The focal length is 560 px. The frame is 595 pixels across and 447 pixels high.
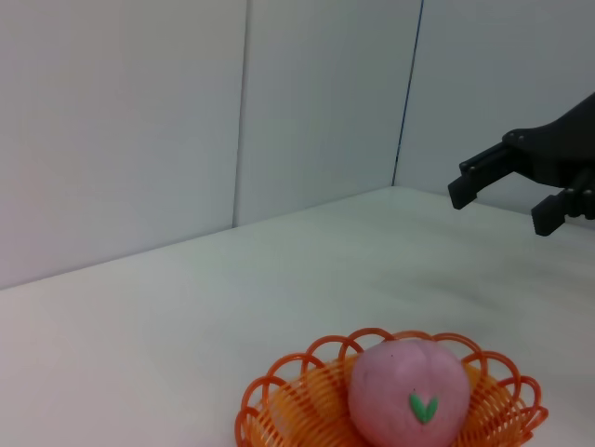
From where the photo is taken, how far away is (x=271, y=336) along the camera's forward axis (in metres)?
0.408

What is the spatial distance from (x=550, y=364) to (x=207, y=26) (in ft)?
1.337

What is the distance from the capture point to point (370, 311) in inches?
18.09

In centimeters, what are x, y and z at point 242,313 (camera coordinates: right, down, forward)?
(-3.8, 6.8, 44.0)

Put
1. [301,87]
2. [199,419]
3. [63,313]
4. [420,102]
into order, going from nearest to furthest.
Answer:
[199,419]
[63,313]
[301,87]
[420,102]

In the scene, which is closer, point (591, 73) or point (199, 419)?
point (199, 419)

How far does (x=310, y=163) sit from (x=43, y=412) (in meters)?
0.471

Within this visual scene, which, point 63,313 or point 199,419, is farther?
point 63,313

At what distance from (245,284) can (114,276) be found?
113 mm

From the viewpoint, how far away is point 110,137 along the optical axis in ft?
1.592

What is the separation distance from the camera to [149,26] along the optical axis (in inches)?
19.16

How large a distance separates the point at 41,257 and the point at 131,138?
0.126 metres

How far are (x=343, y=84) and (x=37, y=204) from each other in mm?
418

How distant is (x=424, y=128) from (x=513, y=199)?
0.166 meters

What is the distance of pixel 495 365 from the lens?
391 mm

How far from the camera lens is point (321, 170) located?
738 millimetres

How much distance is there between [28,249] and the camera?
1.496 ft

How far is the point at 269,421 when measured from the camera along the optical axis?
27.8 cm

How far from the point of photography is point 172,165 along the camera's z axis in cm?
54.5

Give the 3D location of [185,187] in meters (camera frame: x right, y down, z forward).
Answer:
(-0.106, -0.038, 0.565)

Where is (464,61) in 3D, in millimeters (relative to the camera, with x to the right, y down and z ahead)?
(244, -231, 805)

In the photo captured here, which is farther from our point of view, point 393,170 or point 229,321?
point 393,170

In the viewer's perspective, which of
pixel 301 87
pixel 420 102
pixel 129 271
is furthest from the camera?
pixel 420 102
